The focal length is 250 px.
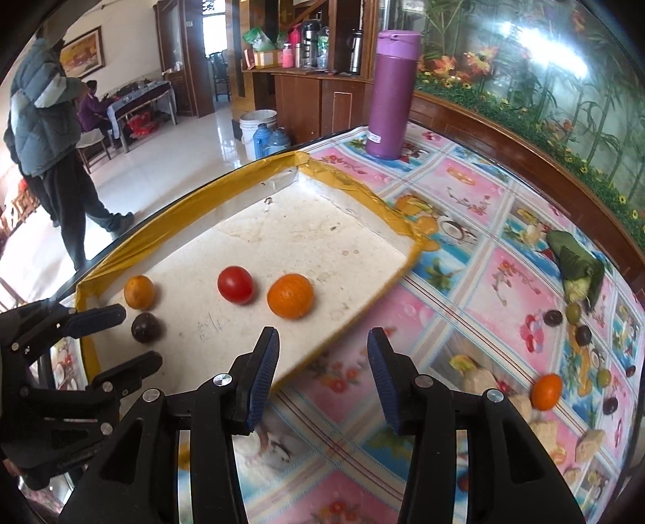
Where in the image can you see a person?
(49, 132)

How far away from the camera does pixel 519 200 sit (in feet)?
1.00

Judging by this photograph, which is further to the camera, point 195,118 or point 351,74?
point 195,118

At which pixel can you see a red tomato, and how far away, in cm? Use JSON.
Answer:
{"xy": [235, 283], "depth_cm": 18.6}

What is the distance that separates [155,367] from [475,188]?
456 mm

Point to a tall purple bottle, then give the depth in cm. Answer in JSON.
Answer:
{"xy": [389, 96], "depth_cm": 28.5}

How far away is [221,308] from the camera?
197mm

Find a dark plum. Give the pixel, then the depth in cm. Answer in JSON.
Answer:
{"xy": [146, 327], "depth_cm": 16.4}

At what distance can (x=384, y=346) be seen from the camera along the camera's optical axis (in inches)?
3.93

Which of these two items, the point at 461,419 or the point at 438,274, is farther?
the point at 438,274

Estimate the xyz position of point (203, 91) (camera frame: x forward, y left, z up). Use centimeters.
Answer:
(257.3, 166.7, 253.4)

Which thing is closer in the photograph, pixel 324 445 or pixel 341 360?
pixel 324 445

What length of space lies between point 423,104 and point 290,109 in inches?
32.87

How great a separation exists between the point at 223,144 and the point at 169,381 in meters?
2.49

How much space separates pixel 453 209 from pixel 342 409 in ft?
0.91

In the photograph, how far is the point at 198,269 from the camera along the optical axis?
22.0 cm

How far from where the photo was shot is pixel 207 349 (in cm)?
17.5

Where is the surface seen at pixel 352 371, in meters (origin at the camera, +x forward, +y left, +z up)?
(0.171, -0.023, -0.076)

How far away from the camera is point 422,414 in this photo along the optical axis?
0.06 meters

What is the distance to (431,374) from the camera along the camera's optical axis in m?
0.17

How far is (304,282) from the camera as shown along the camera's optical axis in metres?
0.18
